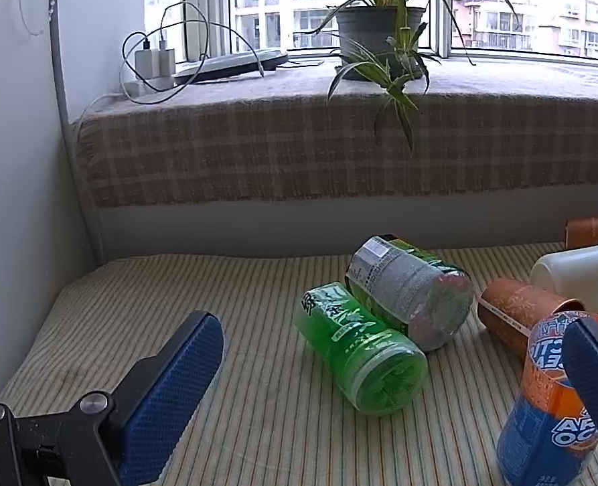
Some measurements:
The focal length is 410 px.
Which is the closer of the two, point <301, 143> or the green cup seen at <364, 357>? green cup seen at <364, 357>
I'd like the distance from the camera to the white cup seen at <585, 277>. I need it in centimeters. 32.4
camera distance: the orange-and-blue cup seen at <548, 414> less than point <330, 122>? yes
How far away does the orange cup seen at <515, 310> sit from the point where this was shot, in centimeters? 31.7
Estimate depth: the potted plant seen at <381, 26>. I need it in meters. 0.548
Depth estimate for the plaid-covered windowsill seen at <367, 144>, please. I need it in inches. 20.0
